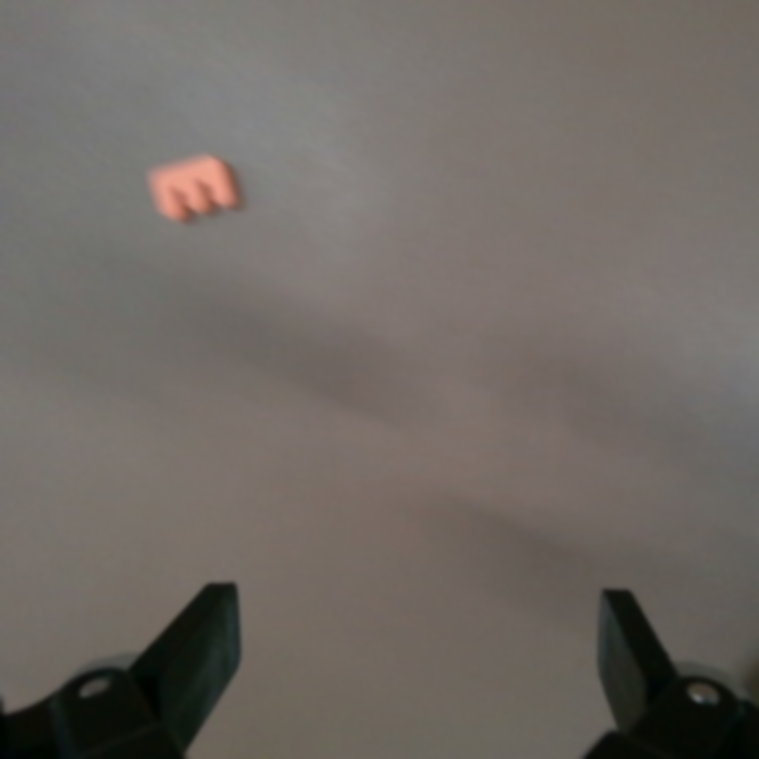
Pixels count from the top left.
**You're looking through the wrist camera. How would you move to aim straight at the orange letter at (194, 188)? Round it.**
10 centimeters left / 14 centimeters up.

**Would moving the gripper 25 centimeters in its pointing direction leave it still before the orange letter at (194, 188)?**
No.

